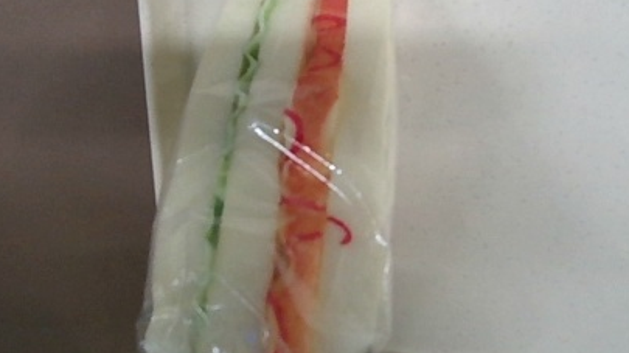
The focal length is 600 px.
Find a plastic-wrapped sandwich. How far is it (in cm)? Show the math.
Pixel: (267, 297)
Endpoints: (158, 220), (387, 227)
Size in pixels = √((387 − 158)² + (227 − 220)²) = 229 px
True size ≈ 4.9 cm
Depth = focal length × true size / size in pixels = 600 × 4.9 / 229 = 12.8 cm
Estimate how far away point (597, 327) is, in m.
0.20
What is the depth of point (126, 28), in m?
0.20
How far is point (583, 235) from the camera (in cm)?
19.6
